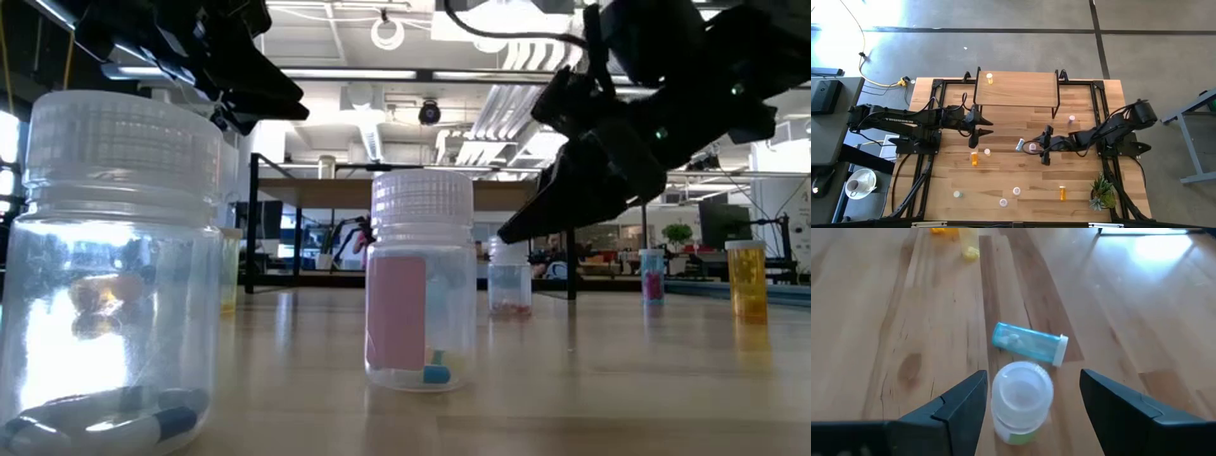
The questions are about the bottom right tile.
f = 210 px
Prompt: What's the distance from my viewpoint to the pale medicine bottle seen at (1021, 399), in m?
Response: 0.098

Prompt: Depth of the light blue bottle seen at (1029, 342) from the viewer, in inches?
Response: 6.9

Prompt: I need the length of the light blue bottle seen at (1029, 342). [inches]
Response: 2.5

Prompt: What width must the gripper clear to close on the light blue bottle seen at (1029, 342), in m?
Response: 0.023

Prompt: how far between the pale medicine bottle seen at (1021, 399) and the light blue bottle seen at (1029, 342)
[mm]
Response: 81

